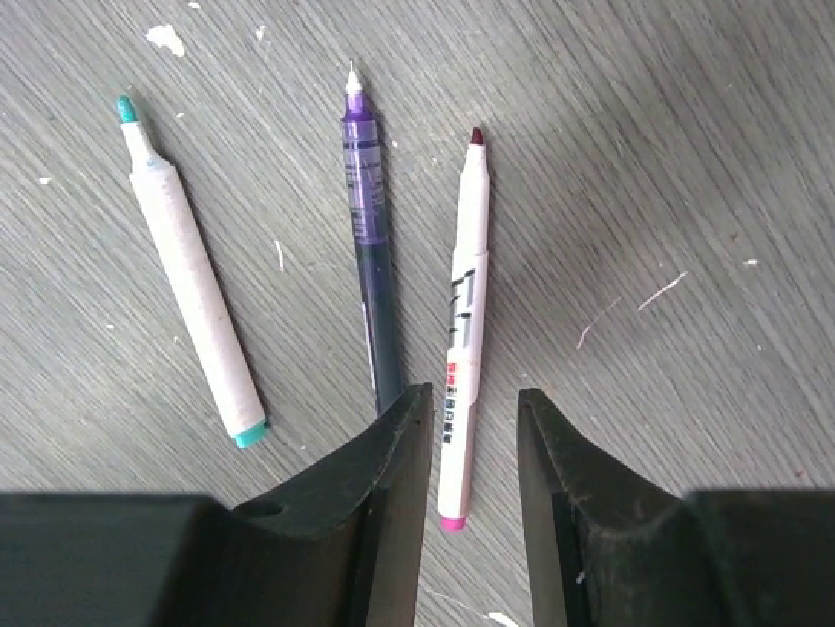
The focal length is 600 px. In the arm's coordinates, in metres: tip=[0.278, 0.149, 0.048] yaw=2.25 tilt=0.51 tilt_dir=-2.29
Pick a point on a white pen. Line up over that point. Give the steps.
White pen: at (155, 178)
Going straight down, the gripper lands at: (485, 348)
Gap right in the image ≈ -0.094 m
Gap up in the image ≈ 0.049 m
Image right, in the arm's axes = (cos(yaw), sin(yaw)) = (cos(2.25), sin(2.25)) = (-0.628, 0.778)
Image up, in the arm's axes = (-sin(yaw), cos(yaw)) = (-0.778, -0.628)
Move = gap right × image right + gap up × image up = -0.094 × (-0.628, 0.778) + 0.049 × (-0.778, -0.628) = (0.021, -0.104) m
New position = tip + move = (0.278, 0.149) + (0.021, -0.104) = (0.299, 0.045) m
Length of the move = √(0.021² + (-0.104)²) = 0.106 m
Lined up to begin with (within 0.02 m)? 0.106 ≥ 0.02, so no
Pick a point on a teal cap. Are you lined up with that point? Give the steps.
Teal cap: at (247, 439)
Going straight down, the gripper lands at: (485, 348)
Gap right in the image ≈ -0.081 m
Gap up in the image ≈ -0.038 m
Image right, in the arm's axes = (cos(yaw), sin(yaw)) = (cos(2.25), sin(2.25)) = (-0.628, 0.778)
Image up, in the arm's axes = (-sin(yaw), cos(yaw)) = (-0.778, -0.628)
Move = gap right × image right + gap up × image up = -0.081 × (-0.628, 0.778) + (-0.038) × (-0.778, -0.628) = (0.080, -0.039) m
New position = tip + move = (0.278, 0.149) + (0.080, -0.039) = (0.358, 0.110) m
Length of the move = √(0.080² + (-0.039)²) = 0.089 m
Lined up (within 0.02 m)? 0.089 ≥ 0.02, so no
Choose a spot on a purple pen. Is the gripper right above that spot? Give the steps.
Purple pen: at (362, 147)
Going straight down, the gripper lands at: (485, 348)
Gap right in the image ≈ -0.032 m
Gap up in the image ≈ 0.057 m
Image right, in the arm's axes = (cos(yaw), sin(yaw)) = (cos(2.25), sin(2.25)) = (-0.628, 0.778)
Image up, in the arm's axes = (-sin(yaw), cos(yaw)) = (-0.778, -0.628)
Move = gap right × image right + gap up × image up = -0.032 × (-0.628, 0.778) + 0.057 × (-0.778, -0.628) = (-0.024, -0.061) m
New position = tip + move = (0.278, 0.149) + (-0.024, -0.061) = (0.254, 0.088) m
Length of the move = √((-0.024)² + (-0.061)²) = 0.066 m
Lined up (within 0.02 m)? 0.066 ≥ 0.02, so no
